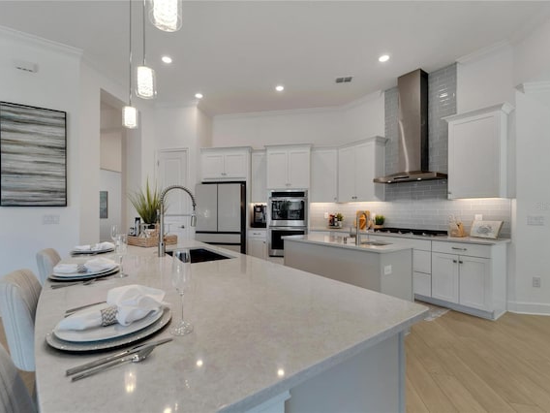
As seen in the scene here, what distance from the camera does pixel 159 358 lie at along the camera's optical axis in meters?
0.65

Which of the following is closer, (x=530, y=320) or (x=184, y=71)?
(x=530, y=320)

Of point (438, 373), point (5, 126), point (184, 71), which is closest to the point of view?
point (438, 373)

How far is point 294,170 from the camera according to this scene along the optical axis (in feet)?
16.3

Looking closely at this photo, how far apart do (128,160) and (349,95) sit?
164 inches

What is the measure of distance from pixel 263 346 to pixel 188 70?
4.11 meters

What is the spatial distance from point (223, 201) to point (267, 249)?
1190mm

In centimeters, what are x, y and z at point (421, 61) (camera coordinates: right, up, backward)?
(197, 196, -377)

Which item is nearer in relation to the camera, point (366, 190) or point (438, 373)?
point (438, 373)

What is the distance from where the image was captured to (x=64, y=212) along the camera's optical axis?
3240 mm

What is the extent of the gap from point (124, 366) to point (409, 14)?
3.64m

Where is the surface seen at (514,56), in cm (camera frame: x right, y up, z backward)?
(281, 176, -334)

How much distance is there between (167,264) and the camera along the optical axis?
67.3 inches

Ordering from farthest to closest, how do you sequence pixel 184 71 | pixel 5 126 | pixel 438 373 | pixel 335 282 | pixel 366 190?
pixel 366 190, pixel 184 71, pixel 5 126, pixel 438 373, pixel 335 282

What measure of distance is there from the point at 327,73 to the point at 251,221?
9.20 feet

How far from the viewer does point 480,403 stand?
177 centimetres

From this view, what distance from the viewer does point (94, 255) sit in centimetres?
198

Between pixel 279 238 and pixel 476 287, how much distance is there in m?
2.79

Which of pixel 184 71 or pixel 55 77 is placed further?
pixel 184 71

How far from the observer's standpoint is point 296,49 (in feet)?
11.2

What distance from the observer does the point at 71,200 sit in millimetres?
3297

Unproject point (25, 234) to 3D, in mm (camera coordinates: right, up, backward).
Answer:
(-2905, -321, -2999)

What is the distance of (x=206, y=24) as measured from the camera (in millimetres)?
2931
